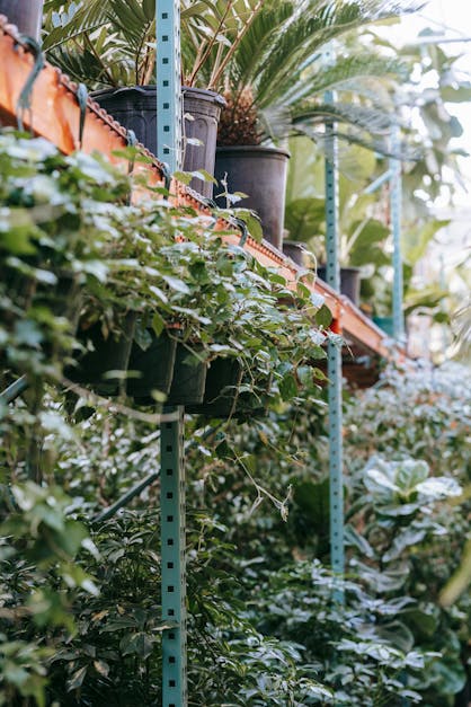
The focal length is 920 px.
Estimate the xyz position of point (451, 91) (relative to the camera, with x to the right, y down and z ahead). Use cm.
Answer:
(157, -190, 667)

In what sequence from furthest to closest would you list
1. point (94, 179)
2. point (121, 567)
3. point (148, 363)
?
point (121, 567) → point (148, 363) → point (94, 179)

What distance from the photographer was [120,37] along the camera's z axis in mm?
2826

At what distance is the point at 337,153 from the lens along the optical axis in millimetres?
3488

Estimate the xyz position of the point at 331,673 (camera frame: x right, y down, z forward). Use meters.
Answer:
(0.30, 1.01, 2.91)

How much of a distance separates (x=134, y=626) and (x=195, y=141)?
97 cm

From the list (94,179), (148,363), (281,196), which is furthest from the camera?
(281,196)

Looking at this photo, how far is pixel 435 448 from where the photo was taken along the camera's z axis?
15.2 feet

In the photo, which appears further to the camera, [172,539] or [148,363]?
[172,539]

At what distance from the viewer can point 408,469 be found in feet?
13.0

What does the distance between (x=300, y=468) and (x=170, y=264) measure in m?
3.09

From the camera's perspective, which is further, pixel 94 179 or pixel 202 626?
pixel 202 626

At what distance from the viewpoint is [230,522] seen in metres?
3.98

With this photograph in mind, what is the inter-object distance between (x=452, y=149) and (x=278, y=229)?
4421mm

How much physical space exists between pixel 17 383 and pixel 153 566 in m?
0.81

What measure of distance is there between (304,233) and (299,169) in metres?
0.71

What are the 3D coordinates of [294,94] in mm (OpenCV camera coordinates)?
(216, -948, 3361)

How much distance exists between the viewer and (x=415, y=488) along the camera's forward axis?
3.90 m

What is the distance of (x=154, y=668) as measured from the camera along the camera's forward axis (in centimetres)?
213

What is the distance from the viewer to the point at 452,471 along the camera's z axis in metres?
4.74

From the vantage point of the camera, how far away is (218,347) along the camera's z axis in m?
1.53

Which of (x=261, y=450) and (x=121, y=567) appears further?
(x=261, y=450)

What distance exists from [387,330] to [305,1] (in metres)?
3.24
